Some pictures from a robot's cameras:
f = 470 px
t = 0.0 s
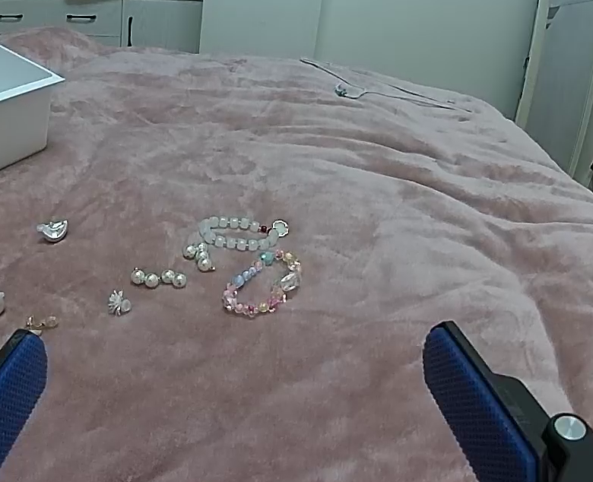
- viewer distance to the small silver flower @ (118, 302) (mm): 343
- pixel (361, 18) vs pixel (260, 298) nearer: pixel (260, 298)
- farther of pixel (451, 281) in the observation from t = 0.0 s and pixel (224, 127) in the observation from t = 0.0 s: pixel (224, 127) in the observation from t = 0.0 s
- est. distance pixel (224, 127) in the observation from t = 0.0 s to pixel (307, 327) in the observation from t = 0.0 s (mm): 386
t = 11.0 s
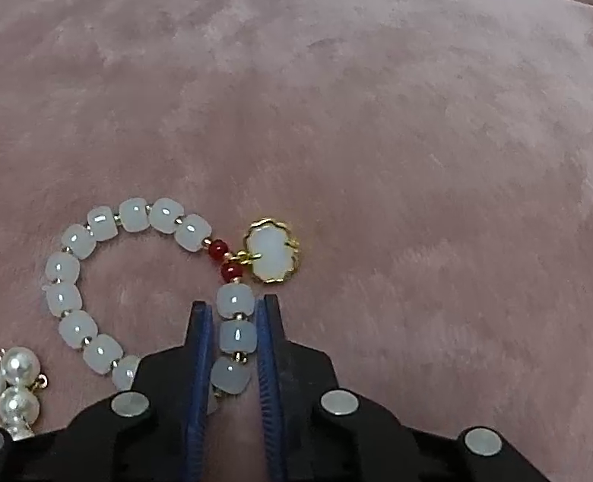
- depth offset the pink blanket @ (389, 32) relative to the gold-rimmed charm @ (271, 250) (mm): 48
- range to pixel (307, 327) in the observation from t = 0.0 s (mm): 359
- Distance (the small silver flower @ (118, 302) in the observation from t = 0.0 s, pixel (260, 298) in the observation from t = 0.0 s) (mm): 114
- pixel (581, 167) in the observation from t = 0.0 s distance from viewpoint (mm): 1789
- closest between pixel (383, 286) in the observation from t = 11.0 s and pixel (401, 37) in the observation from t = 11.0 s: pixel (383, 286) in the observation from t = 11.0 s
